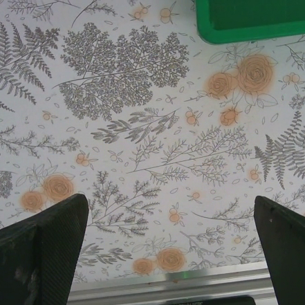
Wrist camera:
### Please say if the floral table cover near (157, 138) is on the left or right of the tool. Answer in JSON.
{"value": "left"}

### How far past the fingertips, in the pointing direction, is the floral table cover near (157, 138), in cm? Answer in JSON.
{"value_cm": 16.1}

